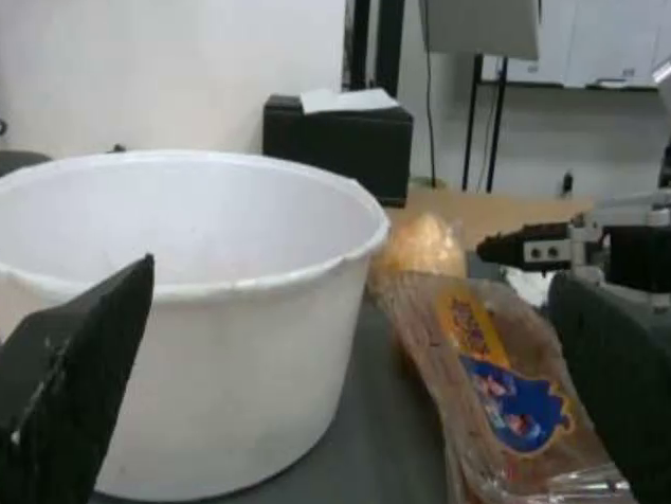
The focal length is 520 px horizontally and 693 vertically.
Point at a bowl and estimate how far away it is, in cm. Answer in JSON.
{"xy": [227, 329], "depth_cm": 21.7}
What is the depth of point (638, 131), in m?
2.949
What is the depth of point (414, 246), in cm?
42.0
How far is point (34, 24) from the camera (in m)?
0.769
